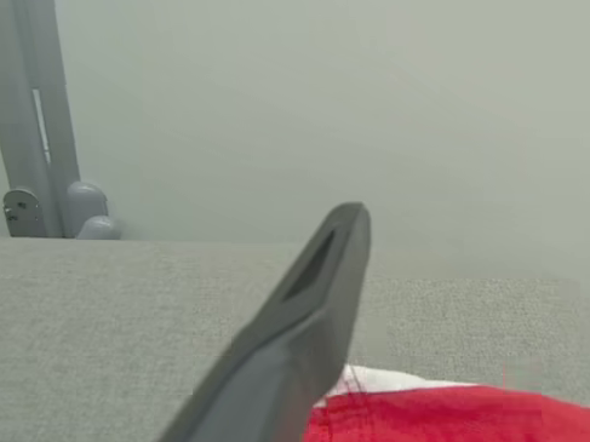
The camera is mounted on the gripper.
Question: Can you tell if pixel (51, 363) is more than 50 centimetres away from the camera? Yes or no?
Answer: no

Question: Work out how far pixel (522, 415) is from the camera's viewpoint. (Unit: cm)
Answer: 24.2 centimetres

Question: How far is pixel (176, 155) from me, looking through this camera, in cm?
Answer: 73.7 centimetres

